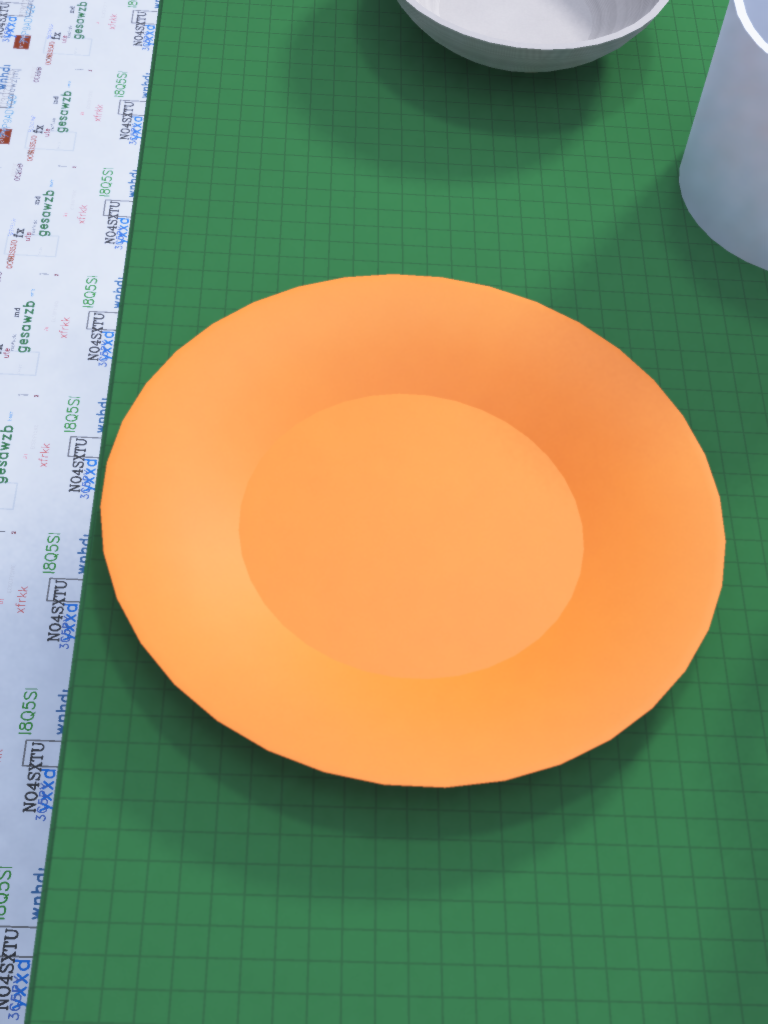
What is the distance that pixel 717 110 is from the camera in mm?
544

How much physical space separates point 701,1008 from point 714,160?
11.52 inches

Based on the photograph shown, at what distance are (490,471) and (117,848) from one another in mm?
166

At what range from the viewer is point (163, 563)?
18.07 inches

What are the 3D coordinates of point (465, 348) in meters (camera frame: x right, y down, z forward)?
(0.027, -0.054, 0.519)

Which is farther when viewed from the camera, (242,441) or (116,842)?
(242,441)

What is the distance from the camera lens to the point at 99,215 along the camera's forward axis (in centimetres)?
170.7

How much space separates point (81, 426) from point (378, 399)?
3.508 ft

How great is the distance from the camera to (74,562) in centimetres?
144.9

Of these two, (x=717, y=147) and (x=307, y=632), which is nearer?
(x=307, y=632)

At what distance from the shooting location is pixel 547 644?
462 mm

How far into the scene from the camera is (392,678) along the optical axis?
453mm

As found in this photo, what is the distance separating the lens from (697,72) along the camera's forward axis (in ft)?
2.057

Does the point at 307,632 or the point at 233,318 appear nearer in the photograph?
the point at 307,632

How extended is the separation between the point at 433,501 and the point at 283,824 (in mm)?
116

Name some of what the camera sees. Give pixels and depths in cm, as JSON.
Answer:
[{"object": "plate", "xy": [412, 530], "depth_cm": 48.4}]

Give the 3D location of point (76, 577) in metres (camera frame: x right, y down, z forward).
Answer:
(-0.280, 0.060, 1.440)

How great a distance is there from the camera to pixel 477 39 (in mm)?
577
